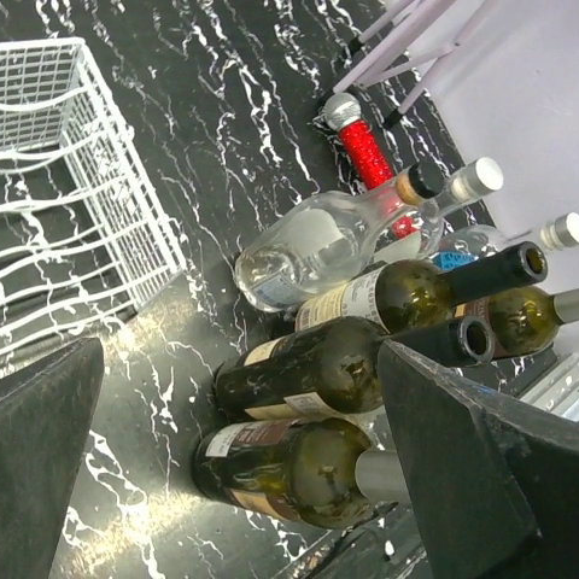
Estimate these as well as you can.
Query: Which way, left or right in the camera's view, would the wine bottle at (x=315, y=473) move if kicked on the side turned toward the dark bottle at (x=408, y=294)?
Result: left
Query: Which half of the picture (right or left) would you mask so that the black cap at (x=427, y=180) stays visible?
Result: left
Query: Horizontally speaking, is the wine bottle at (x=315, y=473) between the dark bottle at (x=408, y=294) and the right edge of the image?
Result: no
